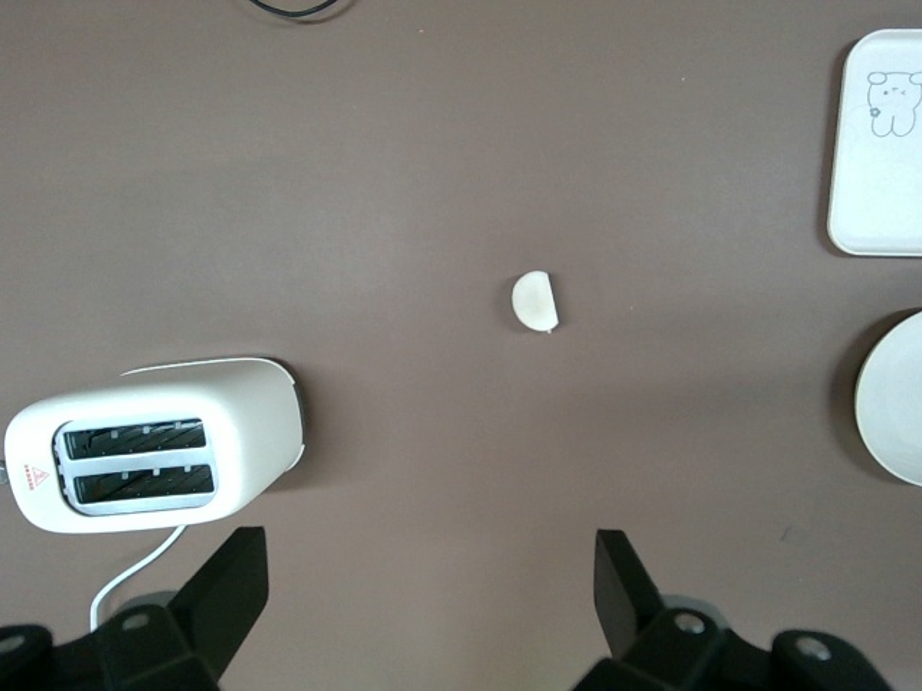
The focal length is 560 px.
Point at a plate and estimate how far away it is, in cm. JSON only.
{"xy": [875, 197], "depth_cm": 57.1}
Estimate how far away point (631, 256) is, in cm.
59.5
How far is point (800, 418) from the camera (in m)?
0.610
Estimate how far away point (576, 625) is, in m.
0.651
